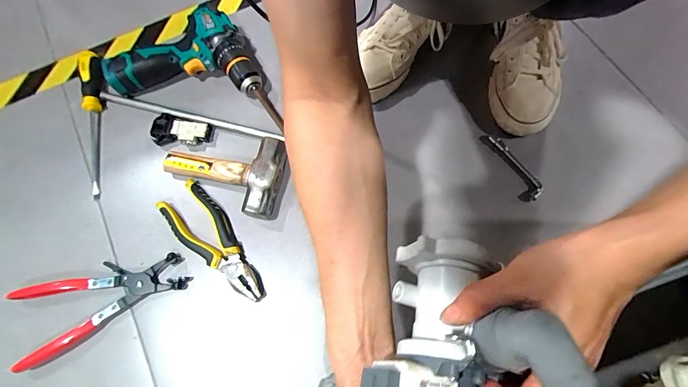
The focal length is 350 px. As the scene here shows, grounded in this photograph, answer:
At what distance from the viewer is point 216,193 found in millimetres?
484

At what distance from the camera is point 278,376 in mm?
426

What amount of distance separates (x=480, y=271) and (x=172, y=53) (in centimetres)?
50.9

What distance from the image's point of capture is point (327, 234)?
30.0 centimetres

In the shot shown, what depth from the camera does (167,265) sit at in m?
0.46

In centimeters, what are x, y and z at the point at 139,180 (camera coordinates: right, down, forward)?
(-29.1, -1.9, 49.3)

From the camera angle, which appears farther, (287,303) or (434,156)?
(434,156)

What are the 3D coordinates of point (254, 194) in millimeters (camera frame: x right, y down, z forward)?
(-118, 1, 454)

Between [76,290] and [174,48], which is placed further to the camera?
[174,48]

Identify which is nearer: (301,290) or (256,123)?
(301,290)

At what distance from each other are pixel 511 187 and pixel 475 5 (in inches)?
9.50

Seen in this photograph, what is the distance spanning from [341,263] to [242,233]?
0.718 ft

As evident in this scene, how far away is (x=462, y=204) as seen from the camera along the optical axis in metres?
0.48

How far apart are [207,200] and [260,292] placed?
5.66 inches

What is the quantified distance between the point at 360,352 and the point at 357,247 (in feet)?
0.29

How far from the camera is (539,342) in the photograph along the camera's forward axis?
190mm

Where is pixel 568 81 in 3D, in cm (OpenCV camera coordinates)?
(34.3, -17.1, 52.9)

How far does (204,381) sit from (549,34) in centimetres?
63.3

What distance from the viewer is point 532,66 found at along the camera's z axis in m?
0.49

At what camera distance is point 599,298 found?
0.679 feet

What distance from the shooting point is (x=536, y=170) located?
492 millimetres
